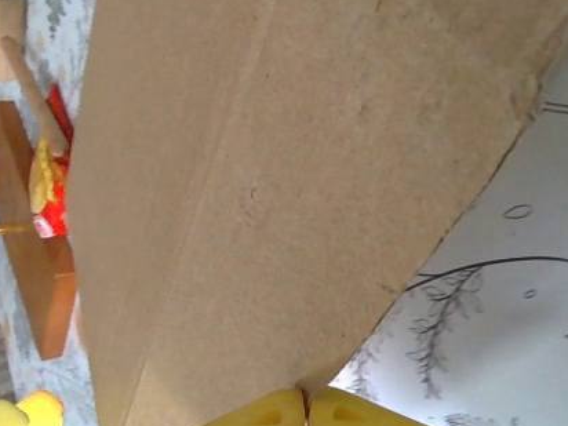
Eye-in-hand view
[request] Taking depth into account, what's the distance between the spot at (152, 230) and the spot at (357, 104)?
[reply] The distance separating the spot at (152, 230) and the spot at (357, 104) is roughly 0.092 m.
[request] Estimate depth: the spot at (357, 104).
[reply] From the look of it, the spot at (357, 104) is 0.088 m from the camera.
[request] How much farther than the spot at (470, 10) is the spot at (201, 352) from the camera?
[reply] The front-to-back separation from the spot at (470, 10) back to the spot at (201, 352) is 0.058 m.
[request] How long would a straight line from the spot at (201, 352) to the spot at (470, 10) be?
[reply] The spot at (201, 352) and the spot at (470, 10) are 0.099 m apart.
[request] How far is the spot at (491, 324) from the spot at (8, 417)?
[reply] The 3D distance between the spot at (491, 324) and the spot at (8, 417) comes to 0.170 m.
